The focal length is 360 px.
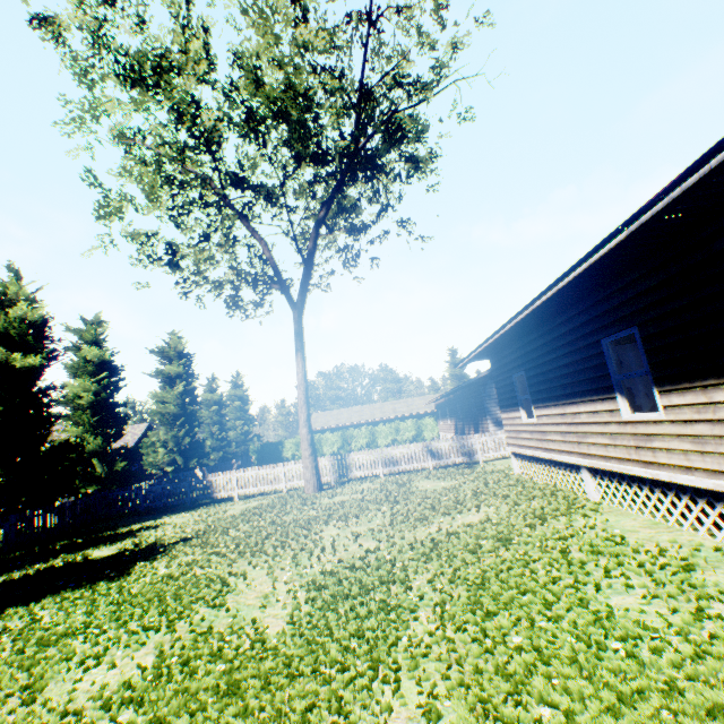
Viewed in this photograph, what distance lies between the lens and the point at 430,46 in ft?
51.4

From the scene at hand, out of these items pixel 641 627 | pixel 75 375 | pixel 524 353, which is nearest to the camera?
pixel 641 627

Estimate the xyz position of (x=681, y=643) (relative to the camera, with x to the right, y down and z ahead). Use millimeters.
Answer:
(2962, 2606, 3355)

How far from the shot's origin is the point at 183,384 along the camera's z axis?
32094mm

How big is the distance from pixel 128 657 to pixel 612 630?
5813 millimetres

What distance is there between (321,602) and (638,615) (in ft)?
12.9

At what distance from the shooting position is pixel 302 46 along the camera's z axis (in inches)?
459

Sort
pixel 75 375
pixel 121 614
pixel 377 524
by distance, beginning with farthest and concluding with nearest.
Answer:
1. pixel 75 375
2. pixel 377 524
3. pixel 121 614

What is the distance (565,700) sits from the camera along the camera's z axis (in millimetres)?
2900

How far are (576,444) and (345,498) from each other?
8216mm

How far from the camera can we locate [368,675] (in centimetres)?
363

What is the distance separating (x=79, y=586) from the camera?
7.91m

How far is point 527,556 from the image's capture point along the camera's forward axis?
583 cm

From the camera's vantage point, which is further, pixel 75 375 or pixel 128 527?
pixel 75 375

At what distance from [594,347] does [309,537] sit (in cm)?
775

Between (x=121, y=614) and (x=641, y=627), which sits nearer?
(x=641, y=627)

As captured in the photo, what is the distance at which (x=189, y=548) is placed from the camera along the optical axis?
31.5 feet

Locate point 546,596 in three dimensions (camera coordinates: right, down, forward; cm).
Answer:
(232, 294, 453)

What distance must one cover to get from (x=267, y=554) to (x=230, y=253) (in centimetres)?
1299

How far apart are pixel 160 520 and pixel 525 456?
1441 centimetres

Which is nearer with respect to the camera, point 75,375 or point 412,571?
point 412,571

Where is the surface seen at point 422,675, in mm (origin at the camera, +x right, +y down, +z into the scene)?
(586, 3039, 3504)

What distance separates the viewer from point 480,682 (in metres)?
3.28
